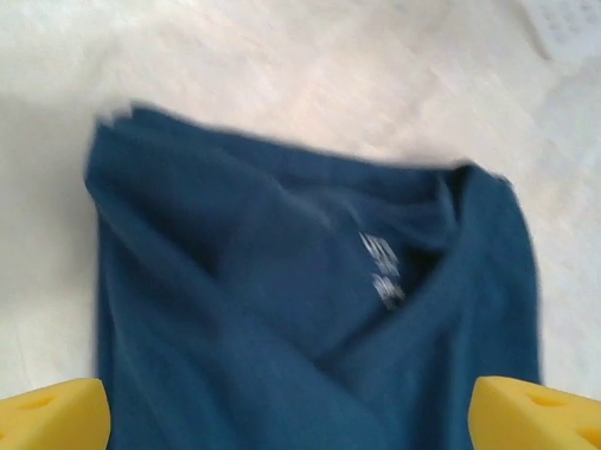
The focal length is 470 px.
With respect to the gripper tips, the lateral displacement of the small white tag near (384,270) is 1.9 in right.
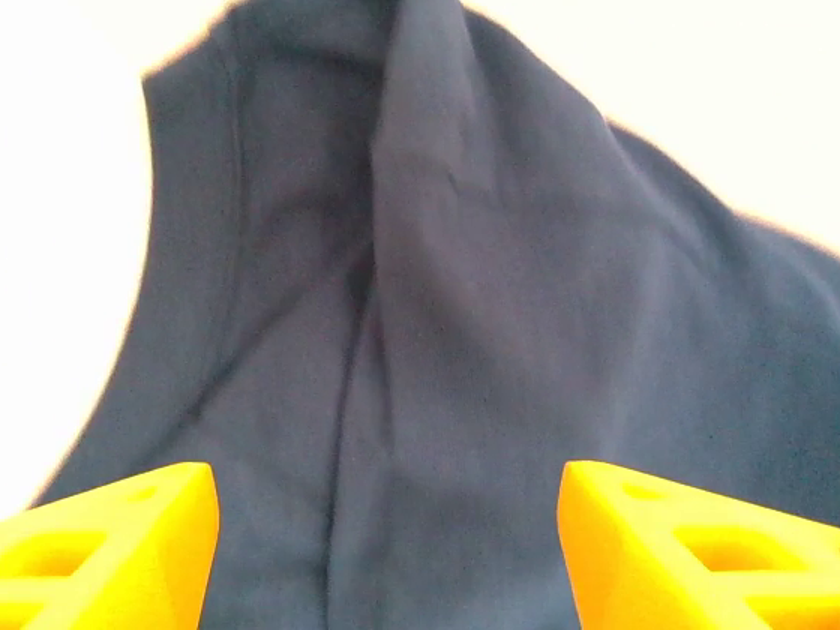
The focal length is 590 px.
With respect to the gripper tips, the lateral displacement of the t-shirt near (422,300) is 0.4 in right.
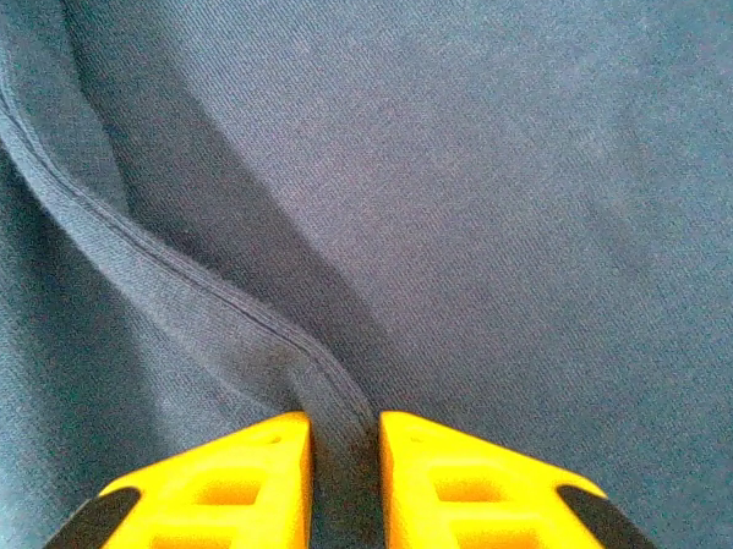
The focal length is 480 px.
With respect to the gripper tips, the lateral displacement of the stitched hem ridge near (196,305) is 1.1 in left.
